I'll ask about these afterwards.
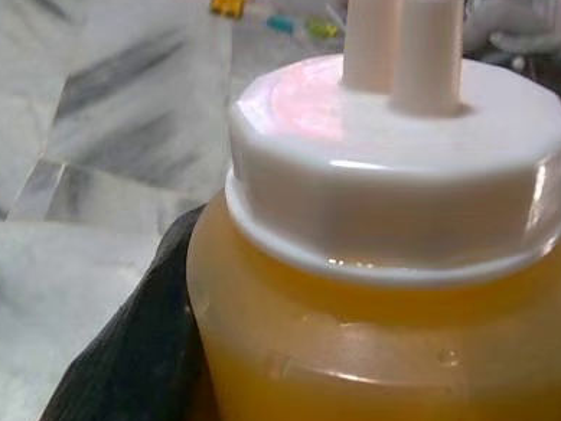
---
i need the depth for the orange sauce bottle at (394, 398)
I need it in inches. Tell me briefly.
It's 2.2 inches away.
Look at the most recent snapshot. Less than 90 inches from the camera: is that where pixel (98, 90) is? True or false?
true
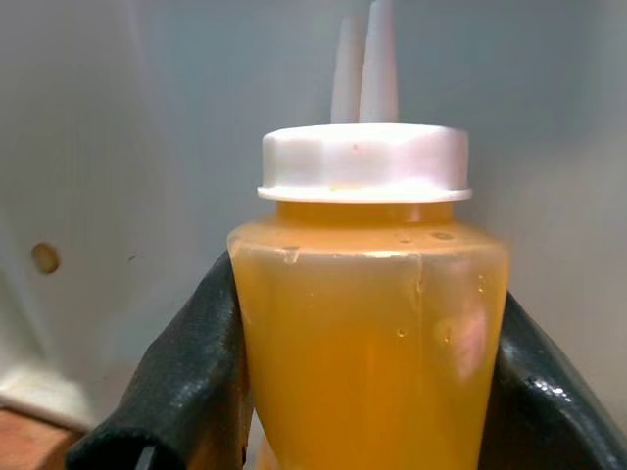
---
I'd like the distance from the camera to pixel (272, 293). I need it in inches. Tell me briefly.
It's about 2.4 inches away.
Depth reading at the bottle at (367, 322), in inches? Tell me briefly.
That's 2.2 inches.
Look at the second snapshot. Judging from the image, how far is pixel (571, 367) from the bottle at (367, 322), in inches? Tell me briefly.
Approximately 1.3 inches.
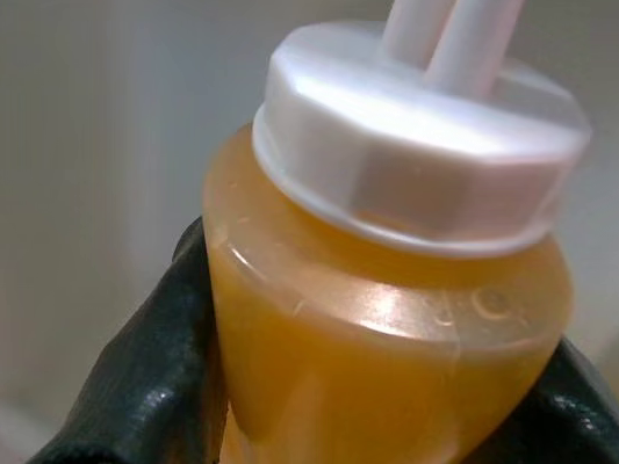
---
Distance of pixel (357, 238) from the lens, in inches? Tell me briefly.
It's roughly 2.4 inches from the lens.
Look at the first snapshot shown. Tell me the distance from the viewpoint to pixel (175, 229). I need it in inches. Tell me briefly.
Close to 3.1 inches.
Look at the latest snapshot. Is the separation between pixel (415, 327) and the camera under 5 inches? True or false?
true
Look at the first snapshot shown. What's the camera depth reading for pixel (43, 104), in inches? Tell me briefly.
Close to 43.8 inches.
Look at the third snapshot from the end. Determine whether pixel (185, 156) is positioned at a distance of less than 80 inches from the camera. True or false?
true
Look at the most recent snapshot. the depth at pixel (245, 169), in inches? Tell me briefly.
I'd say 2.5 inches.
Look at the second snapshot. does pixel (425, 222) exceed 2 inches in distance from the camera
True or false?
true
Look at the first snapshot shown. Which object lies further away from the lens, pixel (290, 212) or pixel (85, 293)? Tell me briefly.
Pixel (85, 293) is the more distant one.
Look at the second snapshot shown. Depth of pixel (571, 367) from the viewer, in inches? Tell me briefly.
Roughly 2.4 inches.
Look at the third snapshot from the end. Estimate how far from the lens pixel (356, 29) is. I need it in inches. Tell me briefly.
Close to 2.5 inches.
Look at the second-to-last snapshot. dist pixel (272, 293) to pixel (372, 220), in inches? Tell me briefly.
That's roughly 0.8 inches.
